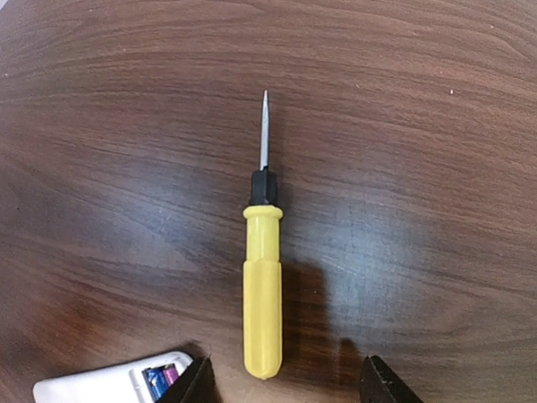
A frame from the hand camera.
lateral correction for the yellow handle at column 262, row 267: Left.
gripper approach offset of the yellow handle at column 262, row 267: 5.0cm.
